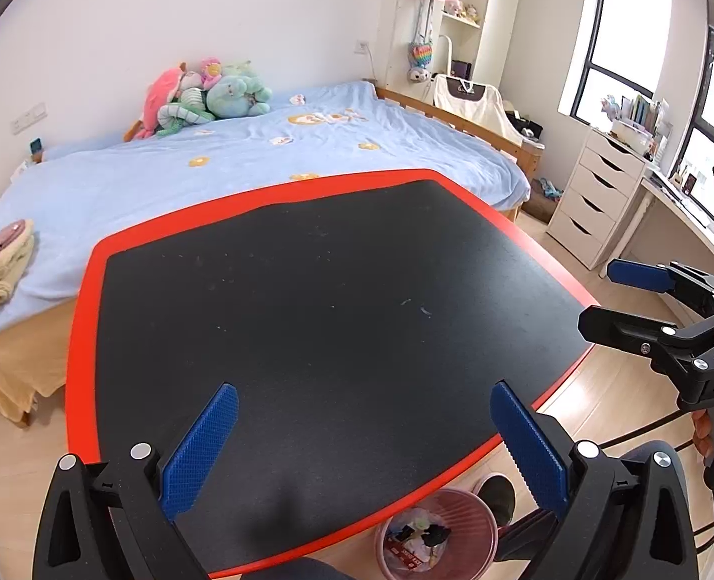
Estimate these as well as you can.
**Question:** what depth is the pink trash bin seen at [439, 540] at
I need it in m. Use a full sentence.
**Answer:** In this image, the depth of the pink trash bin seen at [439, 540] is roughly 0.479 m.

**Question:** Please tell me the depth of the spot at pixel [275, 179] as seen from the camera. I need it in m. Use a full sentence.
**Answer:** The photo places the spot at pixel [275, 179] at a depth of 0.686 m.

**Question:** please estimate depth for the spot at pixel [241, 451]
I need it in m. Use a full sentence.
**Answer:** The depth of the spot at pixel [241, 451] is 0.219 m.

**Question:** What's the camera depth reading for the spot at pixel [239, 536], in m? Use a full sentence.
**Answer:** The distance between the lens and the spot at pixel [239, 536] is 0.167 m.

**Question:** Check which of the spot at pixel [175, 391] and the spot at pixel [304, 273] is farther from the camera. Use a full sentence.
**Answer:** For the spot at pixel [175, 391] versus the spot at pixel [304, 273], the deeper object is the spot at pixel [304, 273].

**Question:** What's the distance to the spot at pixel [474, 423] from the camera position, in m? Use a full sentence.
**Answer:** In this image, the depth of the spot at pixel [474, 423] is roughly 0.254 m.

**Question:** Taking 3 m as the threshold, is the spot at pixel [585, 104] beyond it from the camera? (yes/no)
**Answer:** no

